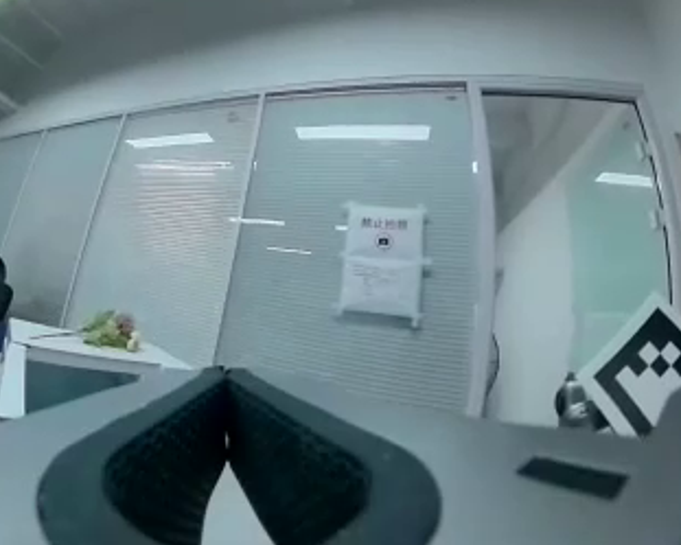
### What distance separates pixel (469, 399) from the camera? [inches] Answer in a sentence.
In camera coordinates, pixel (469, 399) has a depth of 58 in.

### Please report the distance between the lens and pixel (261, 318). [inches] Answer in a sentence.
From the lens, pixel (261, 318) is about 64 in away.

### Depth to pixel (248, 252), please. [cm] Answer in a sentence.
The z-distance from the camera to pixel (248, 252) is 169 cm.

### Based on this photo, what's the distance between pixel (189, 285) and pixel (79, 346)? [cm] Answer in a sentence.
Between pixel (189, 285) and pixel (79, 346), the distance is 105 cm.

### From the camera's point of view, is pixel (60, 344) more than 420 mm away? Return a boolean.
True

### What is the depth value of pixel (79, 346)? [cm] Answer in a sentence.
The z-distance from the camera to pixel (79, 346) is 68 cm.

